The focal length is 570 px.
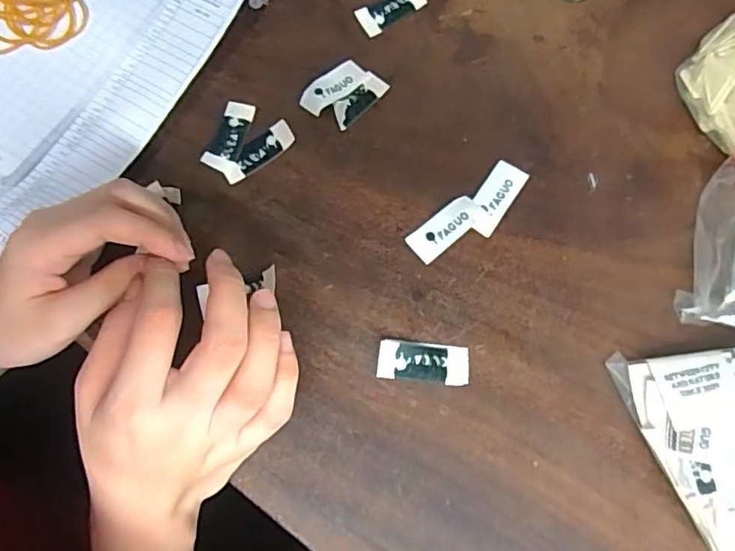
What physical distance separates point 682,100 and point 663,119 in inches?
0.64

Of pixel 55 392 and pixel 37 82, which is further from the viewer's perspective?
pixel 55 392

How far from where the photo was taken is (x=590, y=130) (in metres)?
0.361

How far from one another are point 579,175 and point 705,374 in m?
0.131

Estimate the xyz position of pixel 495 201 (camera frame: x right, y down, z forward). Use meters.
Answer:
(0.076, -0.044, 0.343)

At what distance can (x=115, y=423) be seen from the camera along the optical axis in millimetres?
241

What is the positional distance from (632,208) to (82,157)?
0.327m

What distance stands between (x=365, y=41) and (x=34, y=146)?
21.0 cm

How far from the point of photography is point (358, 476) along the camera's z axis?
0.305m

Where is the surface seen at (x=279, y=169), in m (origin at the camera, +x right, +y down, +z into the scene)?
(-0.053, -0.065, 0.348)

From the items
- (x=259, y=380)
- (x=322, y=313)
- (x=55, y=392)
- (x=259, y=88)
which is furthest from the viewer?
(x=55, y=392)

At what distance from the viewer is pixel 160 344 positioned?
0.786 ft

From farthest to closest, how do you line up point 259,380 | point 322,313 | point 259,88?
point 259,88
point 322,313
point 259,380

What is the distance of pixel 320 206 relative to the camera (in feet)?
1.128

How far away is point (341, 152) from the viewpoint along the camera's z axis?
35.4cm

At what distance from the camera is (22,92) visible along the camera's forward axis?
330 millimetres

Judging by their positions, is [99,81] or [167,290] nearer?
[167,290]

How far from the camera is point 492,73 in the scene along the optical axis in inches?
14.57

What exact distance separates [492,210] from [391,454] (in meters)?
0.152

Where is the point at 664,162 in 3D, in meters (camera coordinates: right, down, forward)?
(0.181, -0.069, 0.357)

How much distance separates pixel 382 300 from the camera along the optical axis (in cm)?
33.0

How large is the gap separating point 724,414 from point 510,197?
157mm

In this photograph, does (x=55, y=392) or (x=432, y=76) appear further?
(x=55, y=392)
